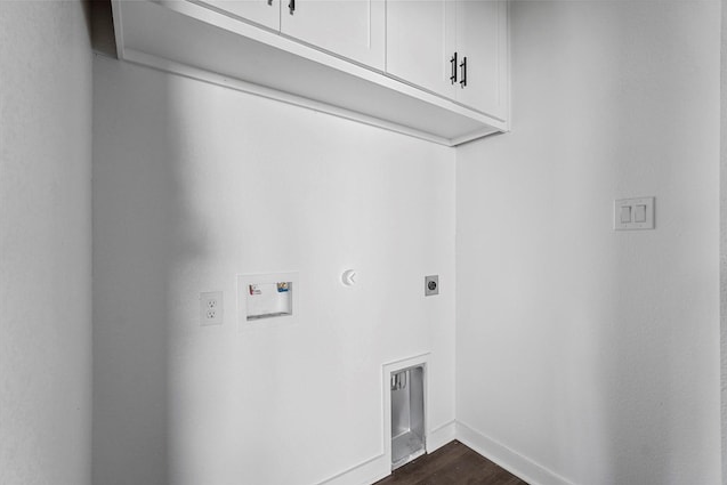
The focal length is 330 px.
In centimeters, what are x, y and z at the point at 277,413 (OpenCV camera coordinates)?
(-32, 65, 125)

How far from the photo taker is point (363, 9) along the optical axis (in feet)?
3.54

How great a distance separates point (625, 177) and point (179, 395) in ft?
5.53

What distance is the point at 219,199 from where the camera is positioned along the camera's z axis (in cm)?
113

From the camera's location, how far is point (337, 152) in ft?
4.53

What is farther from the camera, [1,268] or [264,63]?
[264,63]

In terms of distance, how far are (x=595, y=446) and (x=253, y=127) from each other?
1757 millimetres

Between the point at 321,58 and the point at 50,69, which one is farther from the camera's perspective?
the point at 321,58

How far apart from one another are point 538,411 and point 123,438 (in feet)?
5.14

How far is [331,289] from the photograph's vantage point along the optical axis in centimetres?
137

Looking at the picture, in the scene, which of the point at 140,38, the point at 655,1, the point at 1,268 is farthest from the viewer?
the point at 655,1

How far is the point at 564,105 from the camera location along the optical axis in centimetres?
134

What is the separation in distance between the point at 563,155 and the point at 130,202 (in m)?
1.57

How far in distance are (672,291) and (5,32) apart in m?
1.59

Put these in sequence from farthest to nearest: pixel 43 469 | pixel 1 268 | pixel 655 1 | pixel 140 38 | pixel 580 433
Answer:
pixel 580 433 > pixel 655 1 > pixel 140 38 > pixel 43 469 > pixel 1 268

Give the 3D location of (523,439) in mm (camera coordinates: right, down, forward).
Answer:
(726, 898, 1506)

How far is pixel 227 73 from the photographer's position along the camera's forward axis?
1110 millimetres

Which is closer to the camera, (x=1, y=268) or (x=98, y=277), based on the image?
(x=1, y=268)

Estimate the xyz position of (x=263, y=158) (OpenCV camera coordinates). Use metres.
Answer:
(-0.37, -0.31, 1.21)

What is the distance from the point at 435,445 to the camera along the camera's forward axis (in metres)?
1.70

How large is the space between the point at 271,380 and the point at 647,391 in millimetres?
1317

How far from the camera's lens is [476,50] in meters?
1.41

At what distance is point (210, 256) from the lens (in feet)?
3.66
